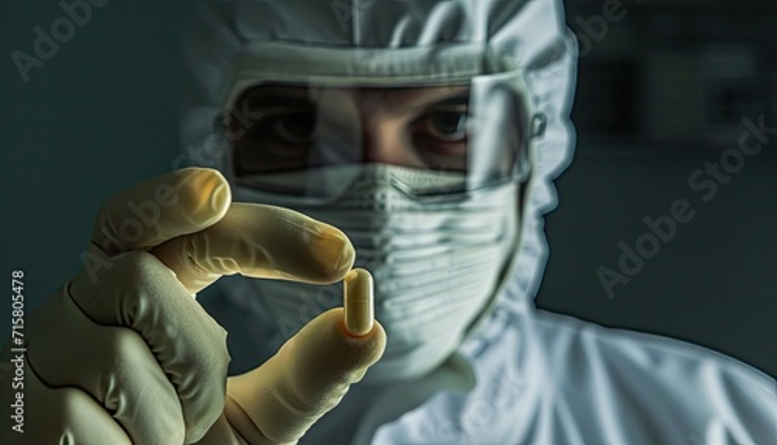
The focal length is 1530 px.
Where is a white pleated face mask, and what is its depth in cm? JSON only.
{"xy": [403, 257], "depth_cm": 76.5}
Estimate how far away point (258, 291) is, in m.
0.82
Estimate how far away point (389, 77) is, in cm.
76.5
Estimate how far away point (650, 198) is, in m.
0.97
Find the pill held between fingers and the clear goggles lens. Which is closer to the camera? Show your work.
Pill held between fingers: pixel (359, 302), depth ≈ 53.6 cm
Clear goggles lens: pixel (376, 133), depth ≈ 76.5 cm
Compare the depths: 53.6 < 76.5
Closer to the camera: pill held between fingers
